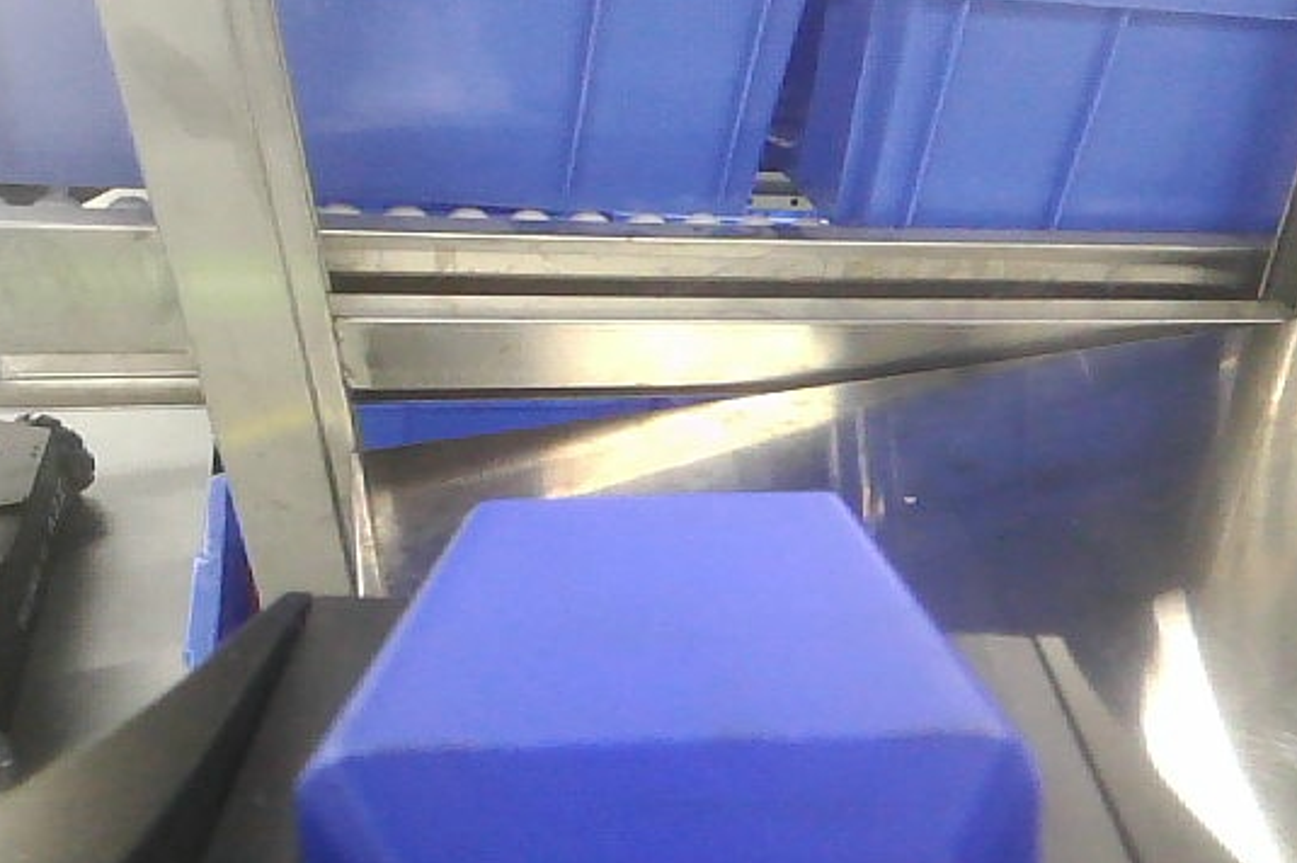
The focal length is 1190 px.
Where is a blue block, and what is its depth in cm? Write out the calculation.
Position in the image: (665, 774)
Opposite edges: (301, 786), (1036, 786)
Apparent size = 1036 - 301 = 735 px
True size ≈ 4.1 cm
Depth = focal length * true size / apparent size = 1190 * 4.1 / 735 = 6.6 cm
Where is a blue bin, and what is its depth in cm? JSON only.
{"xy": [990, 95], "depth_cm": 66.4}
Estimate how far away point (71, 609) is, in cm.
150.6
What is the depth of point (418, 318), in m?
0.57
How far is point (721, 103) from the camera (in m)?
0.68
